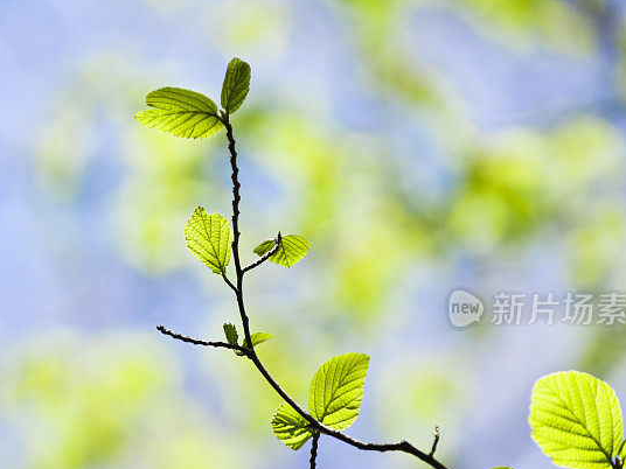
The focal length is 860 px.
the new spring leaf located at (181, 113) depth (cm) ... 32
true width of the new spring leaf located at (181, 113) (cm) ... 2
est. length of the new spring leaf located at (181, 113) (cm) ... 3
